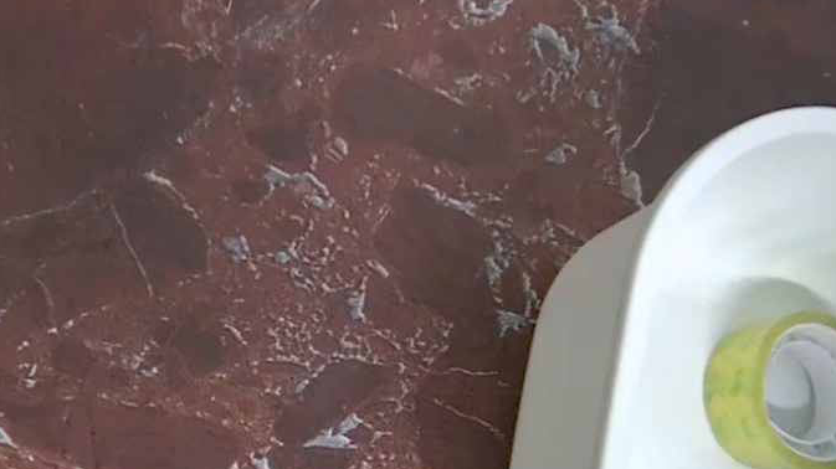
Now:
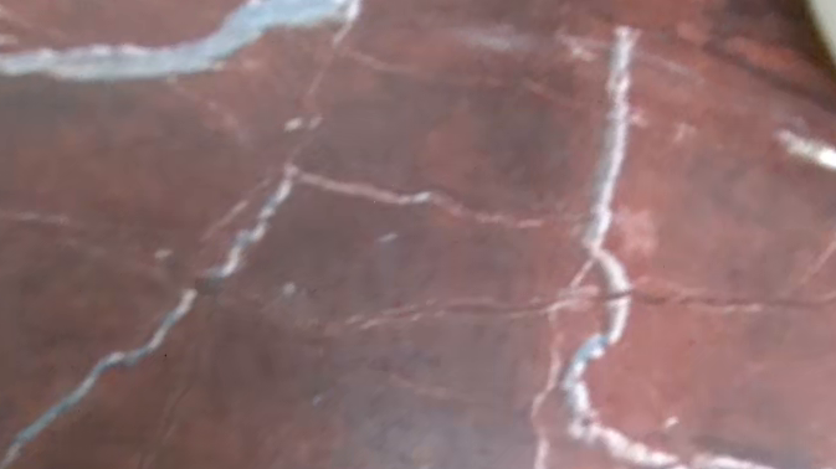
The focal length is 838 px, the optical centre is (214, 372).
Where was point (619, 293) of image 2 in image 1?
out of view
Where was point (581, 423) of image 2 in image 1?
out of view
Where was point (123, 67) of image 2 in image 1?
out of view
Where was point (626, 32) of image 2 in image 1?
out of view
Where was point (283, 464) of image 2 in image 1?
out of view
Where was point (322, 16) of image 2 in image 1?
out of view
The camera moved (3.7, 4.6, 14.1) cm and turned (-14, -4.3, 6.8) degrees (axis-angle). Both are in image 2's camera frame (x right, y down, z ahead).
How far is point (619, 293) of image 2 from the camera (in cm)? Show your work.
Match in image 1: out of view, so can't triangulate
Depth ≈ 9.9 cm
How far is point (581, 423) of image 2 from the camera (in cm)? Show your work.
Match in image 1: out of view, so can't triangulate
Depth ≈ 10.1 cm
